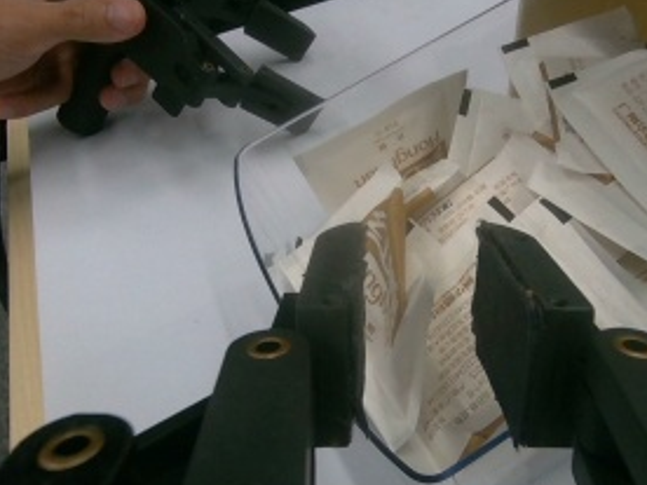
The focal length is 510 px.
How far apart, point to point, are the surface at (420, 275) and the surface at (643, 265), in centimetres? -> 5.8 cm
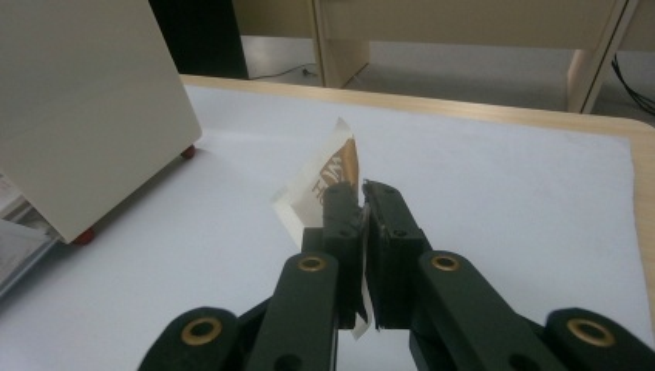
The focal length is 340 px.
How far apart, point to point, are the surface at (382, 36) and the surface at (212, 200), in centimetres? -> 141.4 cm
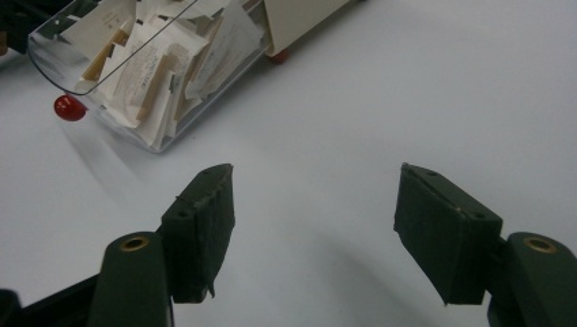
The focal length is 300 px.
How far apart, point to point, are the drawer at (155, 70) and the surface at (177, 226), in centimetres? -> 13.5 cm
